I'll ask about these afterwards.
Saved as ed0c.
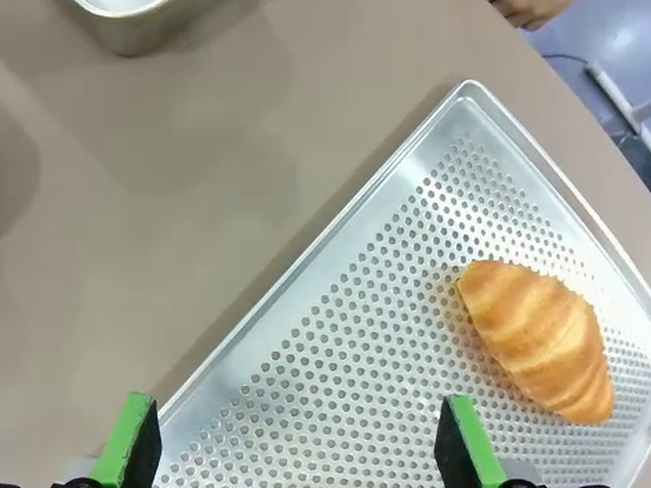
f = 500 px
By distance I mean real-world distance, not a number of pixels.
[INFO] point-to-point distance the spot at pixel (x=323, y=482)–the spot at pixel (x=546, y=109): 0.297 m
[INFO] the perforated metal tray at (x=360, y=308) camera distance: 0.278 m
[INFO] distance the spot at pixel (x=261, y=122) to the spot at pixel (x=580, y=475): 0.325 m
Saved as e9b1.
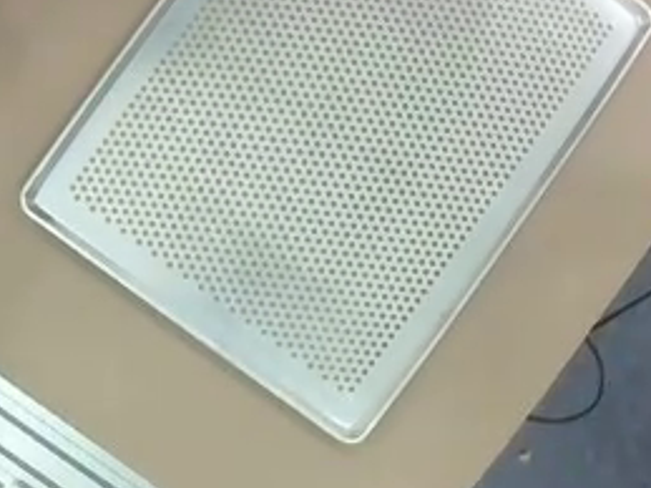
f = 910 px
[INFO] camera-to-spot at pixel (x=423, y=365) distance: 0.666 m
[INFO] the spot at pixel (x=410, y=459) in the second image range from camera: 0.669 m
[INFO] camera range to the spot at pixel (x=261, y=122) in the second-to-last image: 0.279 m
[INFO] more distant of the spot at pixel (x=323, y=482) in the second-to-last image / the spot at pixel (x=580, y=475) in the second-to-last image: the spot at pixel (x=580, y=475) in the second-to-last image
